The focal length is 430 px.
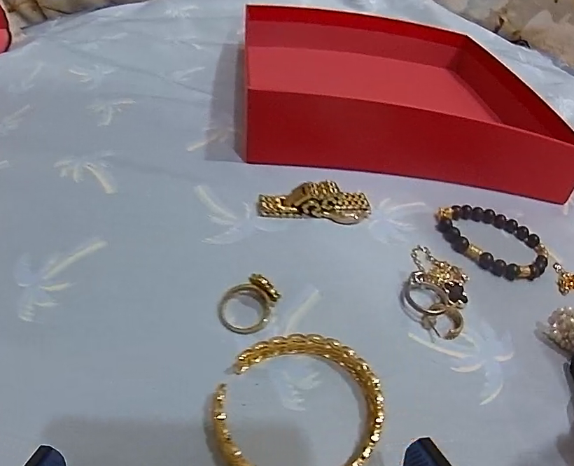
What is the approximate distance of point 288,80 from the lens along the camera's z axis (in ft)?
1.187

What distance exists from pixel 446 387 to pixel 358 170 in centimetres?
14.8

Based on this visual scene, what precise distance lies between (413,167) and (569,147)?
11.7 centimetres

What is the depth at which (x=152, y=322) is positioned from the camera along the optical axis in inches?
6.21

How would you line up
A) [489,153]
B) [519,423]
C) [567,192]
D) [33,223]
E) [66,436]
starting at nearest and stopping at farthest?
[66,436], [519,423], [33,223], [489,153], [567,192]

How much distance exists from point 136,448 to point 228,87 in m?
0.299

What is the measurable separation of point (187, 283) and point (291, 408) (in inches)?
2.75

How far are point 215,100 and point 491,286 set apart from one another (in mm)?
237

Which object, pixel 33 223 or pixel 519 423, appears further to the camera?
pixel 33 223

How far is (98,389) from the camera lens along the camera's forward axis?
0.132 m

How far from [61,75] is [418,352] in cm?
38.1

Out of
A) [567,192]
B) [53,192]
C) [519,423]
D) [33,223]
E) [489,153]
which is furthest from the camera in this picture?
[567,192]

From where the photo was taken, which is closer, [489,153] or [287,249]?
[287,249]

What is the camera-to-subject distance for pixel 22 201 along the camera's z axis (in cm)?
21.0

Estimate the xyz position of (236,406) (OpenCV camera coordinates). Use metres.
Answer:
(-0.016, 0.058, 0.135)

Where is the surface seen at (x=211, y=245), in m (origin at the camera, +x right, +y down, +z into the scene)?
(-0.035, 0.005, 0.195)

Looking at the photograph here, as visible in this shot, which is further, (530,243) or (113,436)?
(530,243)

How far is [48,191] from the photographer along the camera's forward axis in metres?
0.219

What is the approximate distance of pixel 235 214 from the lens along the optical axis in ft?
0.706

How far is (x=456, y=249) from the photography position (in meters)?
0.216

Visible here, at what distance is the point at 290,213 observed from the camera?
8.60 inches

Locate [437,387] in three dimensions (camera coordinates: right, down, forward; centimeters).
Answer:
(5.9, 5.6, 14.9)

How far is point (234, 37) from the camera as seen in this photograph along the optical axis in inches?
17.35
